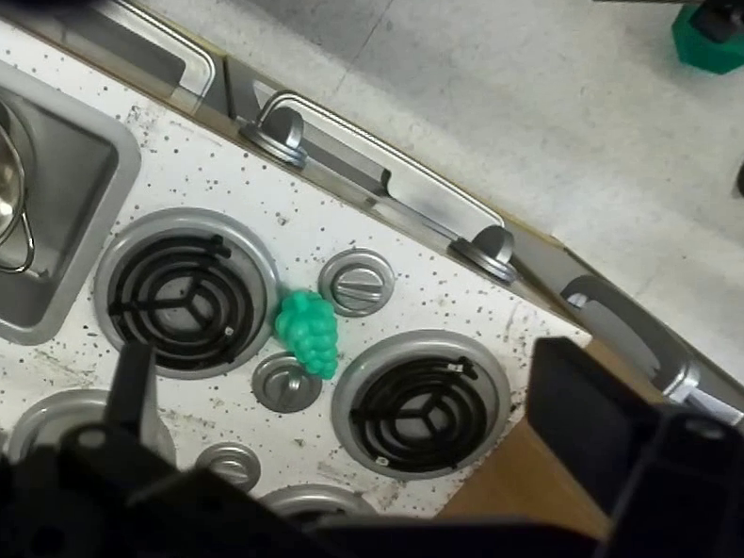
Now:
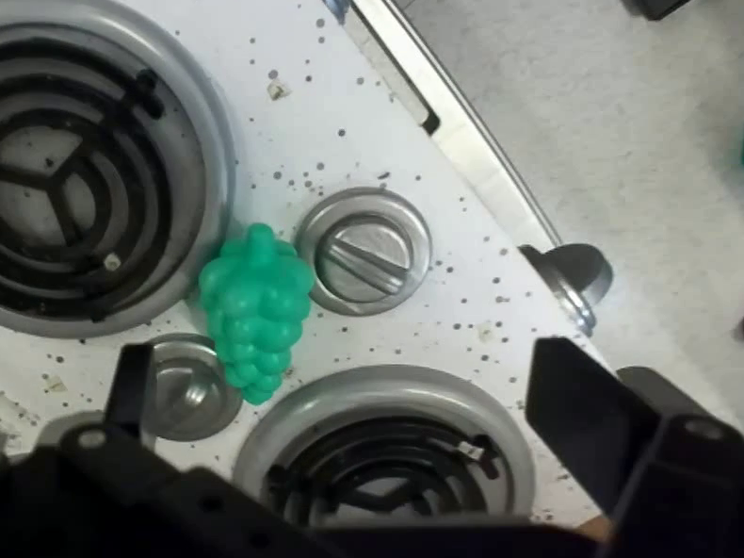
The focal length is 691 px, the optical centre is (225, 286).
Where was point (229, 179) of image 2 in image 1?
[273, 270]
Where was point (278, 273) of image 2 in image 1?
[313, 312]
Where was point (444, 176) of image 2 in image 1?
[383, 231]
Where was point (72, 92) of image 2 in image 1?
[184, 257]
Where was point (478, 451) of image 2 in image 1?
[460, 366]
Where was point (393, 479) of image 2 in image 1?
[422, 396]
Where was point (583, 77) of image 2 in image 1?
[523, 43]
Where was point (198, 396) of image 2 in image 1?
[296, 384]
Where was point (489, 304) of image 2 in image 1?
[436, 286]
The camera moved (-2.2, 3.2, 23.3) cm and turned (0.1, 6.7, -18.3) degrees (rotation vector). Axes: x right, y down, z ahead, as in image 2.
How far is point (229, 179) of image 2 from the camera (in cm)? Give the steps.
Match in image 1: (273, 270)
Lens distortion: small
Without the rotation = (273, 270) rotated by (-0.1, -6.7, 18.3) degrees = (196, 274)
Disparity in y = 274 - 179 = 95 px
Pixels from centre = 274 - 286 = -12 px
Depth = (focal length × move down - pixels from centre × move ahead) / disparity = (691 × 3.2 - (-12) × 23.3) / 95 = (2211.2 - (-279.6)) / 95 = 2490.8 / 95 = 26.2 cm
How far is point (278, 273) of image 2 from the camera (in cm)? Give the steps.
Match in image 1: (313, 312)
Lens distortion: small
Without the rotation = (313, 312) rotated by (-0.1, -6.7, 18.3) degrees = (220, 326)
Disparity in x = 220 - 278 = -58 px
Pixels from centre = 220 - 225 = -5 px
Depth = (focal length × move right - pixels from centre × move ahead) / disparity = (691 × (-2.2) - (-5) × 23.3) / (-58) = (-1520.2 - (-116.5)) / (-58) = -1403.7 / (-58) = 24.2 cm
